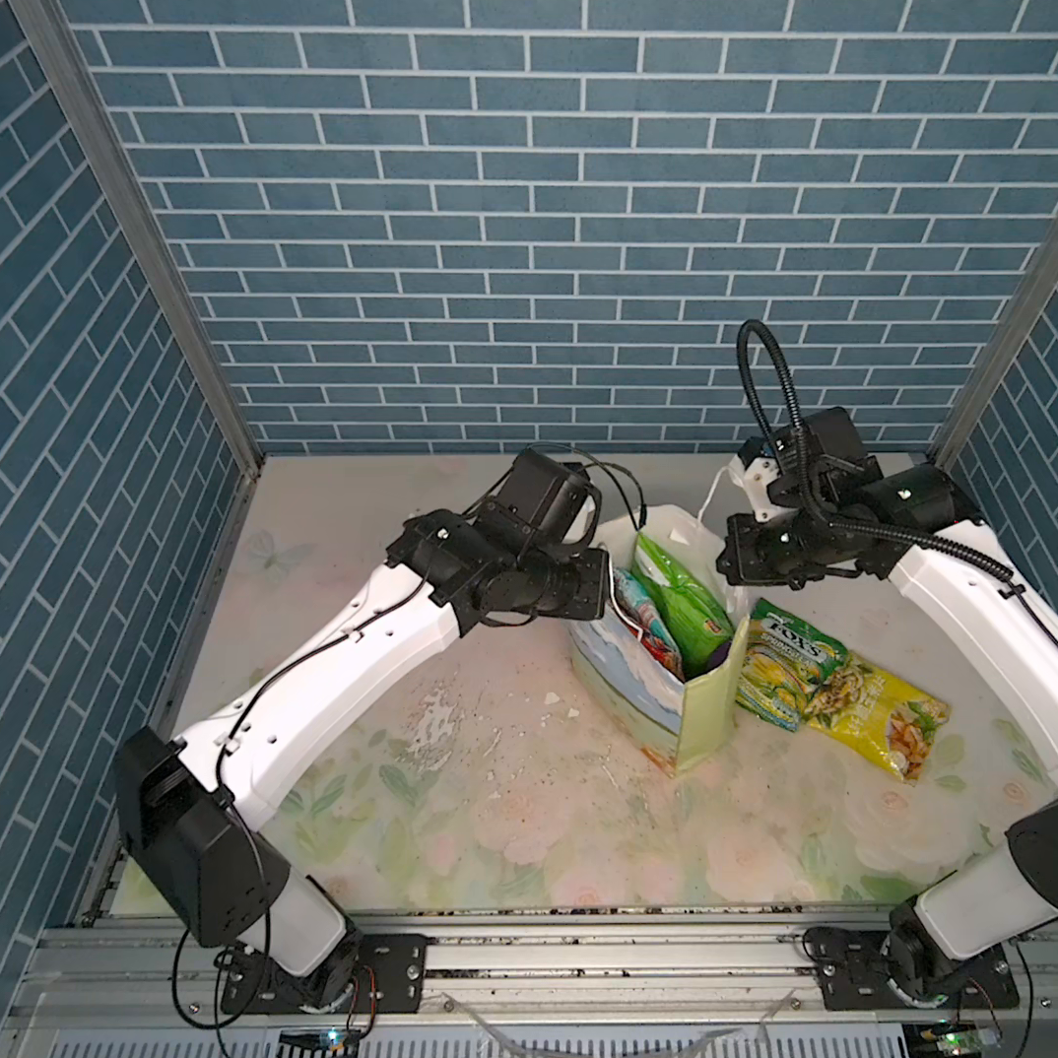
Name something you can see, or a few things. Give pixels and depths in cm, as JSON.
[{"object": "yellow-green snack packet", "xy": [858, 703], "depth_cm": 91.2}]
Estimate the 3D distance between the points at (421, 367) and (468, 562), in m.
0.698
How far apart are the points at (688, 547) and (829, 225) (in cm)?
48.1
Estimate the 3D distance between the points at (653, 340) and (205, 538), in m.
0.757
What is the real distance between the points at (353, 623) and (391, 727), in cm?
49.9
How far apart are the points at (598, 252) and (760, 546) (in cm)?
50.6
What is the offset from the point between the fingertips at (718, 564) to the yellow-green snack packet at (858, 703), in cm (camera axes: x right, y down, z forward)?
20.1, 18.2, 12.4
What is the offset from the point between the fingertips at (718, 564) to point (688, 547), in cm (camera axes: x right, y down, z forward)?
-2.4, -1.7, 5.5
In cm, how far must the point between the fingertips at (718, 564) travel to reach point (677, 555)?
8.5
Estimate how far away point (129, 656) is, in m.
0.938
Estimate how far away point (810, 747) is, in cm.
91.8
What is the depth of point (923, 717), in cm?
90.9
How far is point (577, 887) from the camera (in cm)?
81.4
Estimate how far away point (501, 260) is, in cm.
99.4
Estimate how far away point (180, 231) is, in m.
0.956
